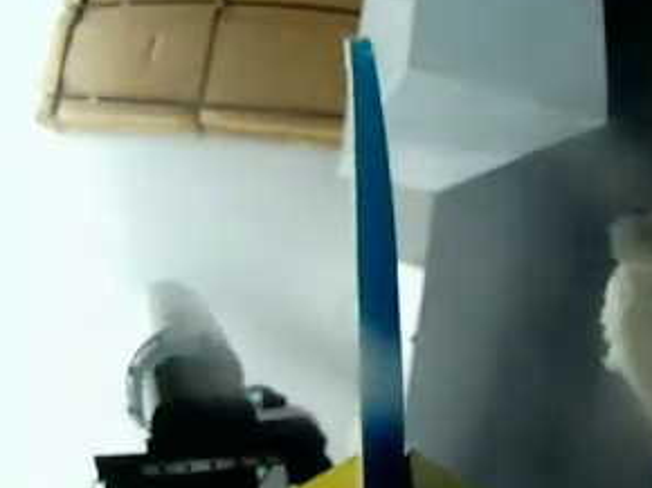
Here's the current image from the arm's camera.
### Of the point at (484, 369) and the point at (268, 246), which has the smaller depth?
the point at (484, 369)

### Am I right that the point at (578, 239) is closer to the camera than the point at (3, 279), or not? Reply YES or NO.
YES.

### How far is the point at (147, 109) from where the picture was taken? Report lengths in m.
The depth is 1.35 meters.

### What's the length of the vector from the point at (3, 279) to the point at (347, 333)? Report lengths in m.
The distance is about 1.25 meters.

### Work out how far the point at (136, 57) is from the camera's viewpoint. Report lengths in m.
1.34 meters, roughly.

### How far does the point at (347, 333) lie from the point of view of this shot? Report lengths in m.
1.51 meters from the camera.

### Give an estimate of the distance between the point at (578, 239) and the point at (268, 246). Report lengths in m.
Just about 1.23 meters.

